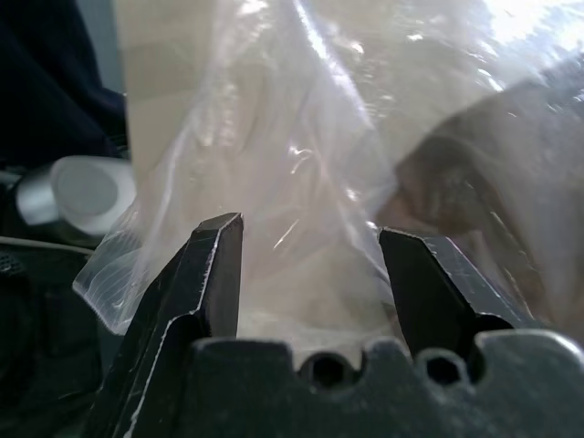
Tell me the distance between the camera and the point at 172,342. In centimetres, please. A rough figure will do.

6

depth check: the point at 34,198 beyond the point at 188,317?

Yes

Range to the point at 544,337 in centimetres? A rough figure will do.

6

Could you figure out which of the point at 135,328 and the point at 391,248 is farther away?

point at 391,248

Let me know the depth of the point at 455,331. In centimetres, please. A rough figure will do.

7

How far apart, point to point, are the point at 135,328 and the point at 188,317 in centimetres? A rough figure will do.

1

